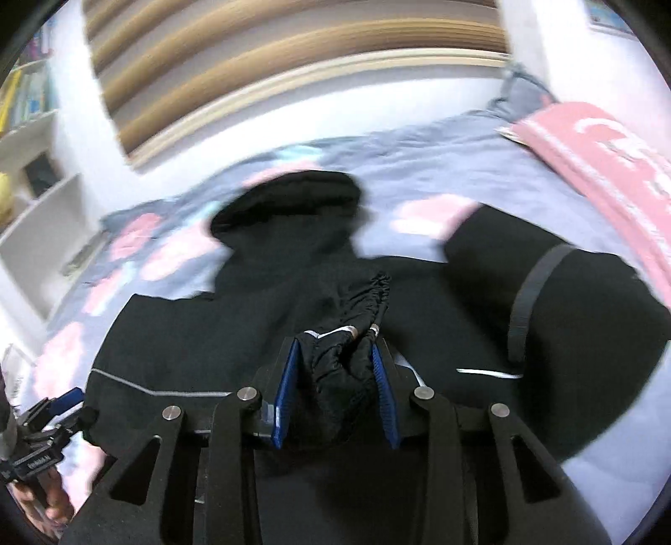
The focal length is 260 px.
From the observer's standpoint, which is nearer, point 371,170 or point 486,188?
point 486,188

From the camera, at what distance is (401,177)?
1.627ft

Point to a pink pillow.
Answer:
(608, 159)

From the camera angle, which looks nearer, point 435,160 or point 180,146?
point 435,160

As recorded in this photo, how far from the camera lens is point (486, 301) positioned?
0.183 m

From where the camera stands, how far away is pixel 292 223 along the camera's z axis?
42.0cm

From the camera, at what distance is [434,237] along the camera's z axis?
1.127 ft

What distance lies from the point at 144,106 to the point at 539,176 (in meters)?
1.108

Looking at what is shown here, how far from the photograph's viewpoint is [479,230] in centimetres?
18.7

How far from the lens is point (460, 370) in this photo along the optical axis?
0.200 meters

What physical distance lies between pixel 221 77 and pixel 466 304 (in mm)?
810

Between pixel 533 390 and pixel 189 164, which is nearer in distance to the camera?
pixel 533 390

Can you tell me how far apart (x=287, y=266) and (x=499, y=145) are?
0.600m

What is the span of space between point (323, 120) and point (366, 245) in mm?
537

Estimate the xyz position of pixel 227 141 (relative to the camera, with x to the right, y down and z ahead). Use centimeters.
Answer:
(-34.3, -43.8, 69.3)

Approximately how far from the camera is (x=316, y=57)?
1.695 feet

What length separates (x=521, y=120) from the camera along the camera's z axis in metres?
0.450

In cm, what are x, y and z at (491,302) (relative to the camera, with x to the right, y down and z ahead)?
(12.3, 1.8, 17.6)
